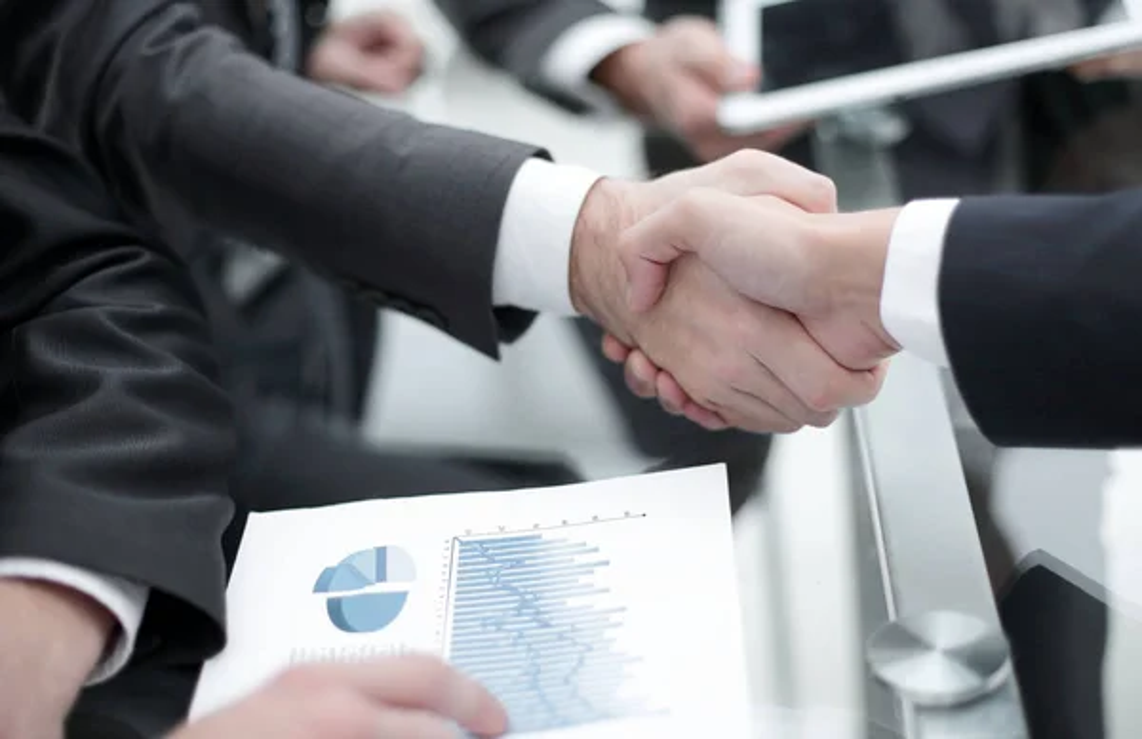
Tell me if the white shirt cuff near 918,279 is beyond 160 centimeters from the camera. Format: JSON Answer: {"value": false}
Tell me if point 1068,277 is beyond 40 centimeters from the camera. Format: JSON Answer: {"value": true}
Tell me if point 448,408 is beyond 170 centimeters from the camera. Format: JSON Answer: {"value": false}
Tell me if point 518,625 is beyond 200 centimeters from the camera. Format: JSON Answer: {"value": false}
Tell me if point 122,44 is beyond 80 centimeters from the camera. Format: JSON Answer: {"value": true}
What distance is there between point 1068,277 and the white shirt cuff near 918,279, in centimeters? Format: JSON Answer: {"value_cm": 7.3}
